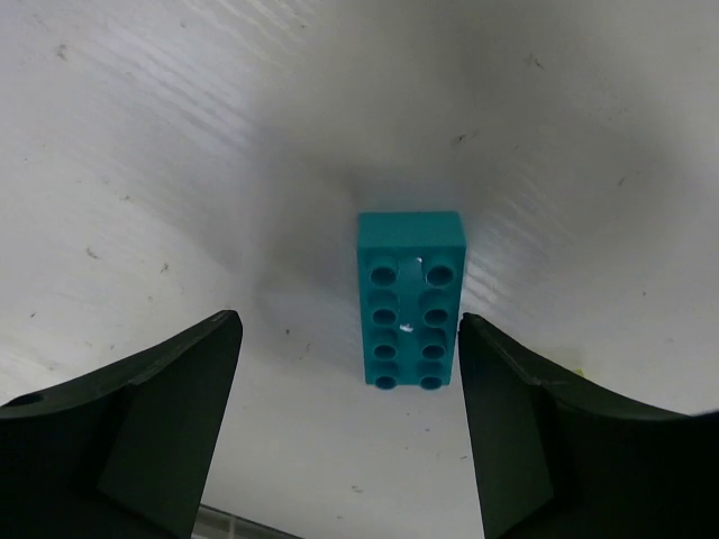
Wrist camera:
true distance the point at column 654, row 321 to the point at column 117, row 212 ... 19.5 cm
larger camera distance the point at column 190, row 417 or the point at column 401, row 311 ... the point at column 401, row 311
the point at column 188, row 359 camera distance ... 10.8 cm
